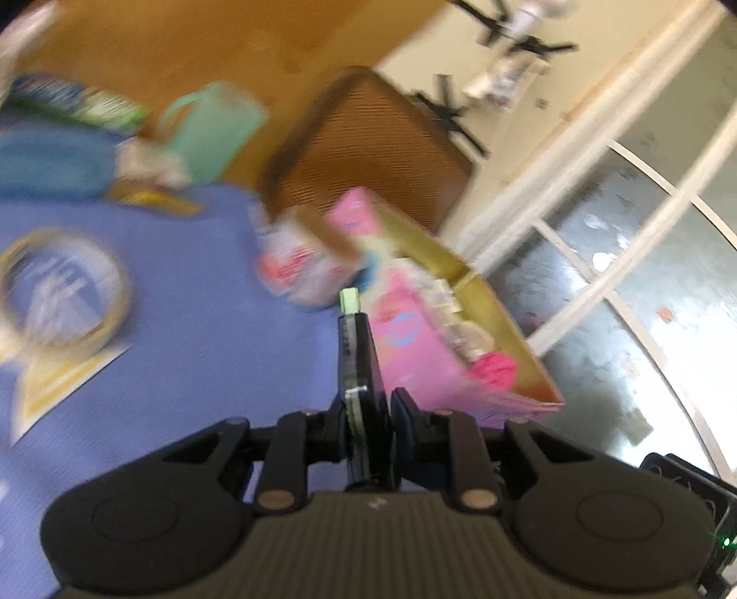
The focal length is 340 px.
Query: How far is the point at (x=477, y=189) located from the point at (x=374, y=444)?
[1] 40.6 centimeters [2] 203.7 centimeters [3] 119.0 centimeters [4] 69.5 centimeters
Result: 4
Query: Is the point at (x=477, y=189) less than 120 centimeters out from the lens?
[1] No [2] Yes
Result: 2
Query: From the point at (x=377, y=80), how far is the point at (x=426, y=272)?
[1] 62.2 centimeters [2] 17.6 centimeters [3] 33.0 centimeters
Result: 3
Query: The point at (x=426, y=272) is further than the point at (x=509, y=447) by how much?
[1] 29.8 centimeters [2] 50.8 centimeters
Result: 2
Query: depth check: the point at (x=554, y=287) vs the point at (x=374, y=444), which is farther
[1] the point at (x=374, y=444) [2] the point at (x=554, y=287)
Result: 2
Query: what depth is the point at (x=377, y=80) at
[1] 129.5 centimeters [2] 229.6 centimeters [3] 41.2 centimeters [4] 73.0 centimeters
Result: 3
